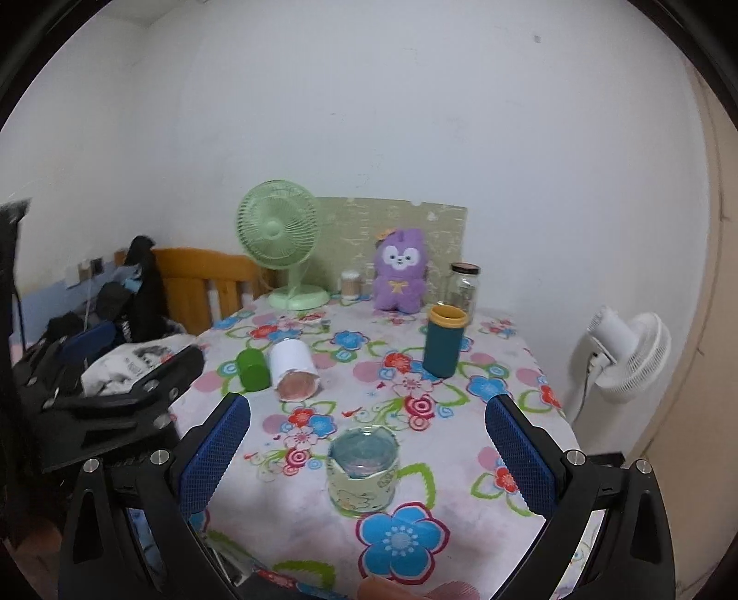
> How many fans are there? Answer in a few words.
Two fans
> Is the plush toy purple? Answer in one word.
Yes
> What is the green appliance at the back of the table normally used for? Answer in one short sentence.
It is used to blow air and keep people cool.
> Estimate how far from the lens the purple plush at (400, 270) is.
71cm from the camera.
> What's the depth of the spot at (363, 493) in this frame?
Around 21cm.
